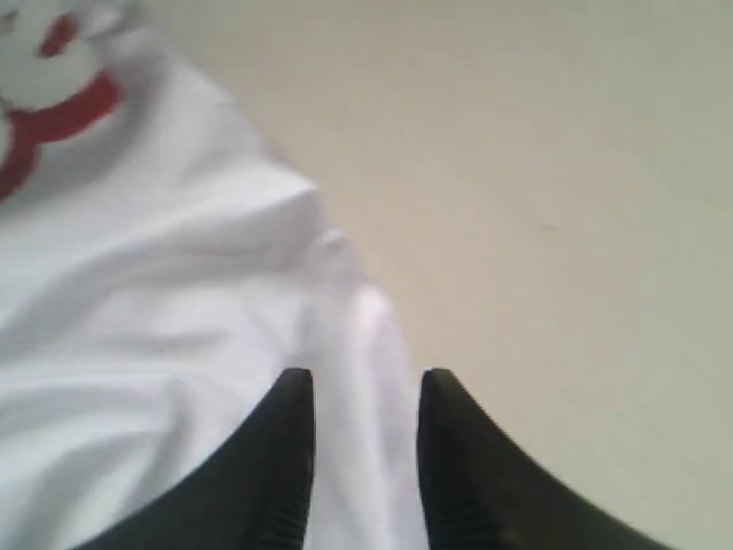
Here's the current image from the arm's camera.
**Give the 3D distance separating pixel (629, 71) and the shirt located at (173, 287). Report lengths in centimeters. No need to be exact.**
roughly 24 centimeters

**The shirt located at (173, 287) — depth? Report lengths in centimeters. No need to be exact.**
I'd say 22 centimeters.

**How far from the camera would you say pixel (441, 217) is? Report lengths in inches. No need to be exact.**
The camera is 10 inches from pixel (441, 217).

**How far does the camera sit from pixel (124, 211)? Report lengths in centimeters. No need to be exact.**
About 22 centimeters from the camera.

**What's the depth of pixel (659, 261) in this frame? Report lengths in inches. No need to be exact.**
Pixel (659, 261) sits about 10 inches away.

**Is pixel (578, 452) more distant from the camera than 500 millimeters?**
No

